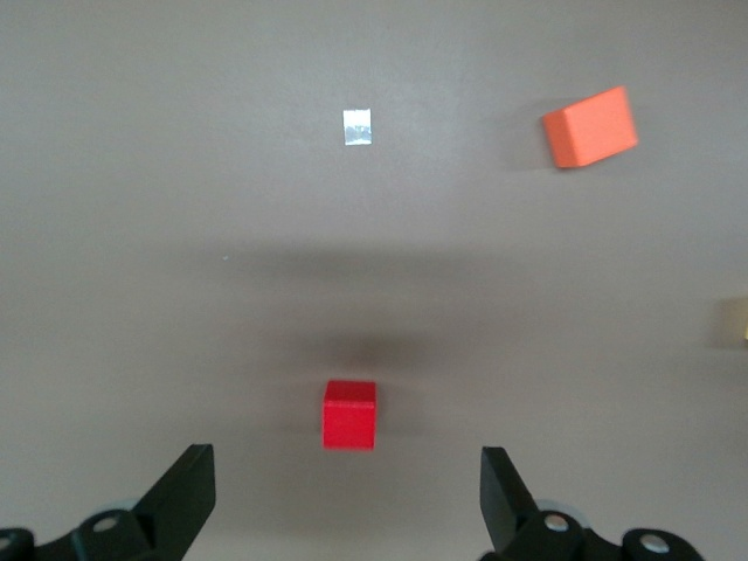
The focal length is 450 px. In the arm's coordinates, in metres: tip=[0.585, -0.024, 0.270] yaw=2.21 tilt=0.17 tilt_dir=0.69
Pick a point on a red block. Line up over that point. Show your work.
Red block: pixel (348, 409)
Spot straight below the gripper: (363, 278)
Gap right in the picture ≈ -0.016 m
Gap up in the picture ≈ -0.112 m
Picture right, in the arm's axes = (cos(yaw), sin(yaw)) = (cos(2.21), sin(2.21)) = (-0.597, 0.803)
Picture up, in the arm's axes = (-sin(yaw), cos(yaw)) = (-0.803, -0.597)
Move = gap right × picture right + gap up × picture up = -0.016 × (-0.597, 0.803) + (-0.112) × (-0.803, -0.597) = (0.099, 0.054) m
New position = tip + move = (0.585, -0.024) + (0.099, 0.054) = (0.684, 0.030) m
Length of the move = √(0.099² + 0.054²) = 0.113 m
Lined up before moving (within 0.02 m)? 0.113 ≥ 0.02, so no
